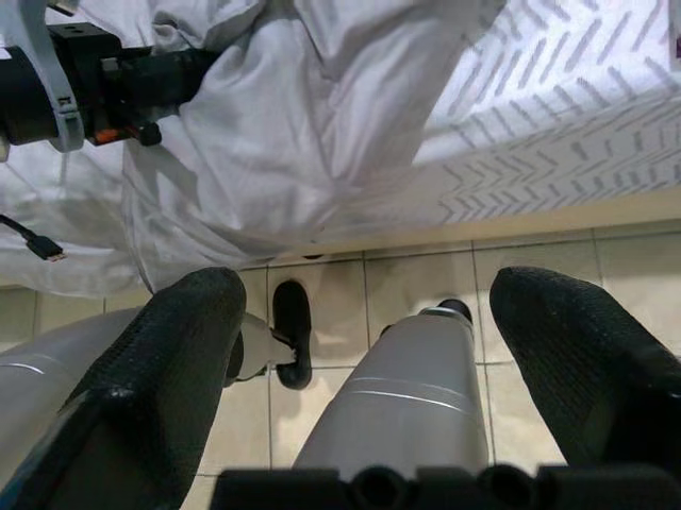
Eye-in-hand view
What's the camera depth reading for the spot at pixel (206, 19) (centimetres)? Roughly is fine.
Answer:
Around 26 cm.
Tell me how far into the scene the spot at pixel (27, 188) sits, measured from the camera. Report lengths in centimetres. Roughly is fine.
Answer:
Around 38 cm.
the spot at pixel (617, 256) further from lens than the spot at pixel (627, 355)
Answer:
Yes.
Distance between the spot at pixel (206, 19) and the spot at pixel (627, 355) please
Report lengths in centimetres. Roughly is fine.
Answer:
Around 28 cm.
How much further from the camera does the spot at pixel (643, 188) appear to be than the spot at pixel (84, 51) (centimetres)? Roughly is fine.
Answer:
Around 20 cm.
